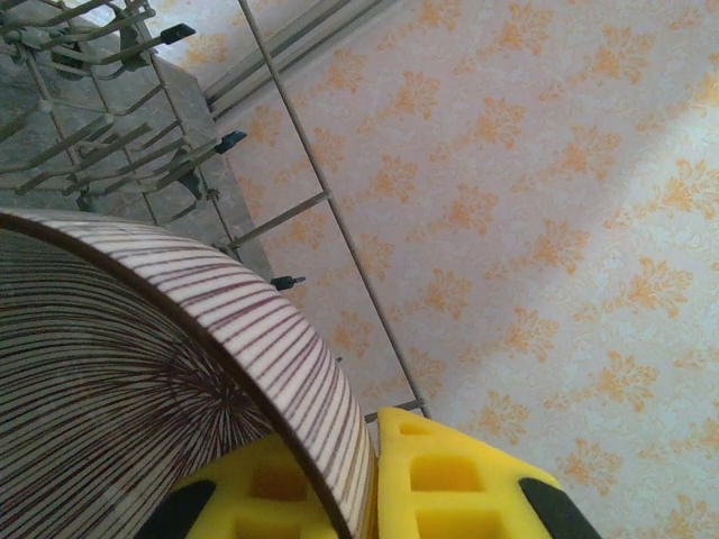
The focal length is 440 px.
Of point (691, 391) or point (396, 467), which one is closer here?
point (396, 467)

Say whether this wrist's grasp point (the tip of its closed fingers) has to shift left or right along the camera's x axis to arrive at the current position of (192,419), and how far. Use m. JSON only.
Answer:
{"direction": "left", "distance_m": 0.048}

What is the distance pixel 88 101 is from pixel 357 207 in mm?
278

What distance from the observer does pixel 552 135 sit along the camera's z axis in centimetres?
43.6

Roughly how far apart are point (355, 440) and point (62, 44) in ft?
1.087

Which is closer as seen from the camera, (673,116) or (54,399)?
(54,399)

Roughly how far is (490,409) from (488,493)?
0.440 metres

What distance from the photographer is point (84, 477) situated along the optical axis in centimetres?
11.3

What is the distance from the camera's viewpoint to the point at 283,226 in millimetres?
553

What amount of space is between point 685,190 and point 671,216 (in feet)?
0.084

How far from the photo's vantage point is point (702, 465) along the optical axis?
1.307ft

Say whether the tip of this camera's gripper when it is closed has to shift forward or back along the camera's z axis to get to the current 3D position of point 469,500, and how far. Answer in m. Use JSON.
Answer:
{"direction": "back", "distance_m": 0.035}

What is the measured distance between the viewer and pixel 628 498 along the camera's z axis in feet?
1.380

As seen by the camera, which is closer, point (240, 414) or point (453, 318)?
point (240, 414)

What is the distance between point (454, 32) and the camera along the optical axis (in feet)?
1.535

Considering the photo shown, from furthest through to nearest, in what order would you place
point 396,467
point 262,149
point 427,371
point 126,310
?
1. point 262,149
2. point 427,371
3. point 126,310
4. point 396,467

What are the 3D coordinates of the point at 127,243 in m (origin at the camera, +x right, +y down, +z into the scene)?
(-0.030, -0.003, 0.055)

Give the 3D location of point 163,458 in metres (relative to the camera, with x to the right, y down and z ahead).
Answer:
(-0.055, 0.053, 0.120)

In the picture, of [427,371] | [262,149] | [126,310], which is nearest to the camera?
[126,310]

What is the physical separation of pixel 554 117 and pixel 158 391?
0.439 meters

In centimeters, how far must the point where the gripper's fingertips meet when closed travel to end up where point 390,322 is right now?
41.3

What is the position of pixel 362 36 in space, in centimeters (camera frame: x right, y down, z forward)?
(-0.2, -26.6, 50.6)

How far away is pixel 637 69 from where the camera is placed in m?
0.408

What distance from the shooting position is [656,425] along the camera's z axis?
410 millimetres

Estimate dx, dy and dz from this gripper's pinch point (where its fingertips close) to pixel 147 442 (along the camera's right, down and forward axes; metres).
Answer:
(-0.060, 0.014, 0.027)

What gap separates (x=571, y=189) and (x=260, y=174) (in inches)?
14.39

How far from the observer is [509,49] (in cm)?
44.8
